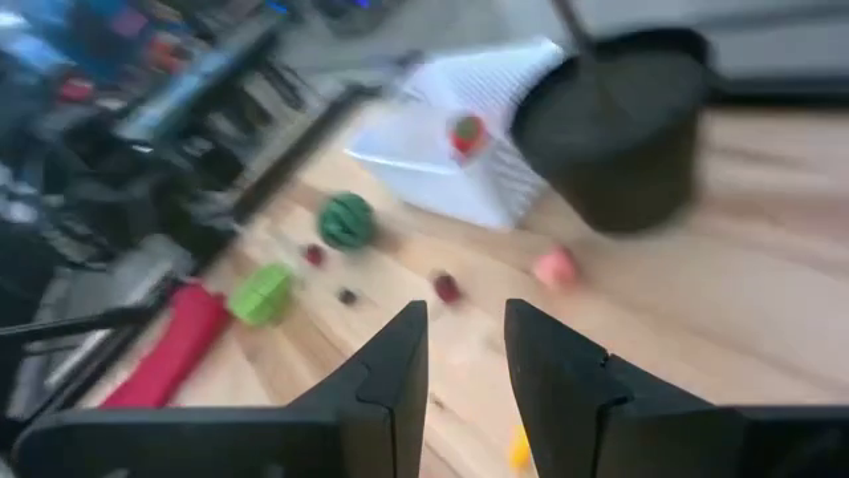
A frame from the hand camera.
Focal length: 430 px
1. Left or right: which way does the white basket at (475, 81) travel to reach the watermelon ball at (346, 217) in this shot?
left
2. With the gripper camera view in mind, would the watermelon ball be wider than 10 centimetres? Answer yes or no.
no
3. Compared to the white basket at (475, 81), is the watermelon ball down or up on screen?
down
